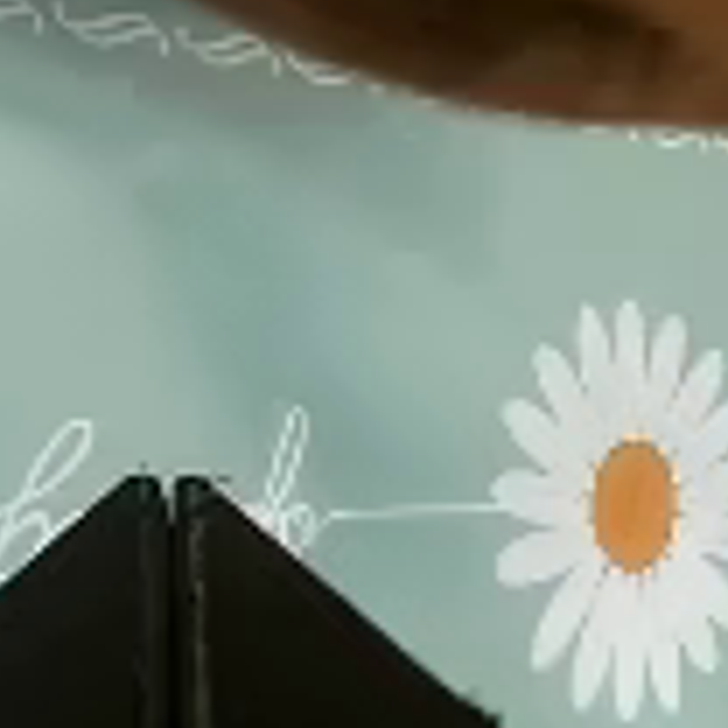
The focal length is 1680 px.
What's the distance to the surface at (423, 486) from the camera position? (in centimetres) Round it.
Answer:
Approximately 45 centimetres
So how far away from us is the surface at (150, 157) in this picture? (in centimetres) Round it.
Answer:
Approximately 40 centimetres
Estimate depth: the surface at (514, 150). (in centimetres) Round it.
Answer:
Approximately 48 centimetres
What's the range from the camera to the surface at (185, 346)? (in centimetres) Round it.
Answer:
Approximately 40 centimetres
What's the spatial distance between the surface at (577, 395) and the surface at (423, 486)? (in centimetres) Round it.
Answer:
Approximately 7 centimetres
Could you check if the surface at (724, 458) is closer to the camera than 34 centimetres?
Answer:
No
